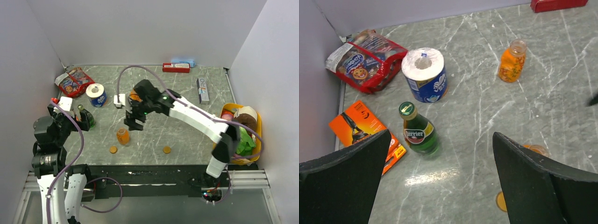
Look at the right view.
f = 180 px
How far would the fingers have to move in a straight line to touch the toilet-paper roll @ (x=423, y=74)?
That's about 297 mm.
To get my fingers lined up with the orange box @ (x=364, y=128), which way and how far do I move sideways?
205 mm left to line up with the orange box @ (x=364, y=128).
